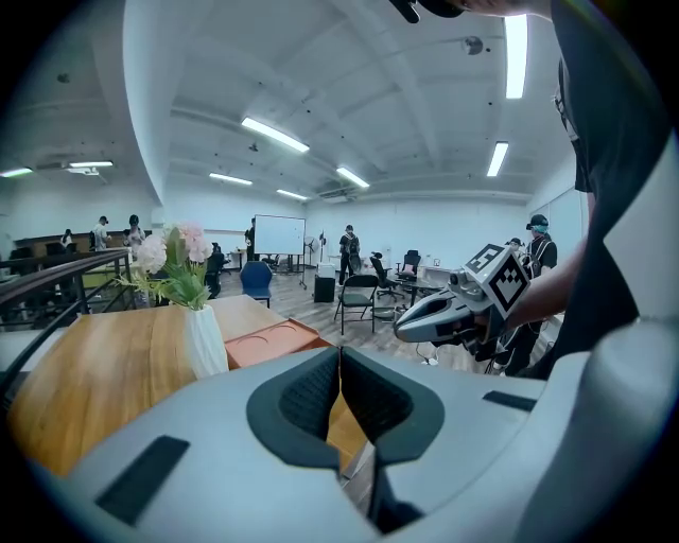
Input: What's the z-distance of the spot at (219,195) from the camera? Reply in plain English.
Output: I'd estimate 4.59 metres.
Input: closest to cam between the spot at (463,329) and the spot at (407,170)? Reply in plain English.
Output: The spot at (463,329), I think.
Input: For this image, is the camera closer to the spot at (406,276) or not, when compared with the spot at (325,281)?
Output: yes
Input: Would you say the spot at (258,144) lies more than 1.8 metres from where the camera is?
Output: yes
